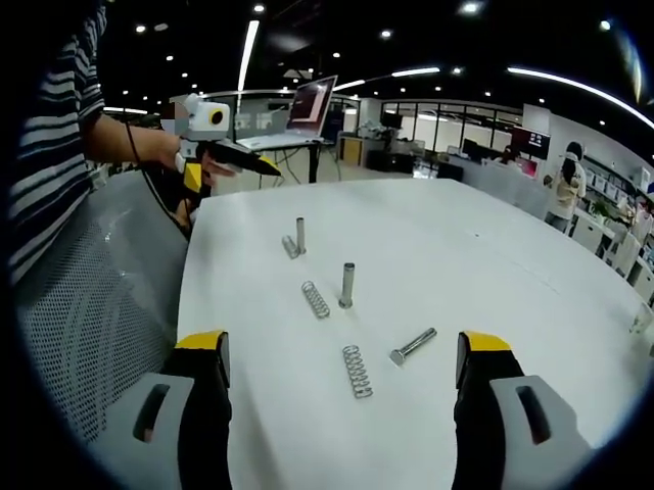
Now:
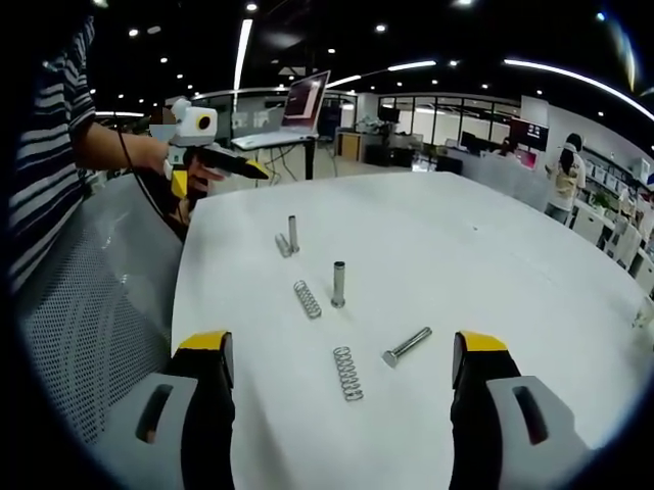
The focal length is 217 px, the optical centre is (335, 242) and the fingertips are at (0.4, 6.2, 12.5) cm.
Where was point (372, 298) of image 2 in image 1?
[378, 300]
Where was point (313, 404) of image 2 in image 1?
[322, 402]
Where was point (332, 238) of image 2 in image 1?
[338, 241]
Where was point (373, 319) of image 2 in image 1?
[380, 319]
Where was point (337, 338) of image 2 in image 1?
[345, 337]
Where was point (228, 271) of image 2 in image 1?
[235, 270]
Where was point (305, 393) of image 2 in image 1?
[314, 391]
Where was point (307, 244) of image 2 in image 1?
[313, 246]
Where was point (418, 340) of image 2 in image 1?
[424, 341]
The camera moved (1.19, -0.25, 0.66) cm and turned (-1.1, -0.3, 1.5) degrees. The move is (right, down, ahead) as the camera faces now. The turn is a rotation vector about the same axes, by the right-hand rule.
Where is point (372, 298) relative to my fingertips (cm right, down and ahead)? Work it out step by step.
In image 1: (378, 300)
Lens distortion: small
Corrected for the turn = (378, 300) rotated by (1.1, 0.3, -1.5) degrees = (380, 294)
Parallax in x = 380 - 372 = 8 px, too small to triangulate
Depth by eye ≈ 25.6 cm
Right of the camera ≈ 4.5 cm
Down from the camera ≈ 6.8 cm
From the fingertips = (right, down, depth) - fingertips = (4.5, 6.8, 25.6) - (0.4, 6.2, 12.5) = (4.1, 0.6, 13.1) cm
Would the fingertips close on that exact spot? no
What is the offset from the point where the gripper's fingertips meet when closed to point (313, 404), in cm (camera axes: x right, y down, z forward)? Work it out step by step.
In image 1: (322, 402)
Lens distortion: too large to triangulate
Depth by eye ≈ 14.0 cm
Right of the camera ≈ -1.8 cm
Down from the camera ≈ 13.3 cm
From the fingertips = (right, down, depth) - fingertips = (-1.8, 13.3, 14.0) - (0.4, 6.2, 12.5) = (-2.2, 7.1, 1.5) cm
Would the fingertips close on that exact spot? no
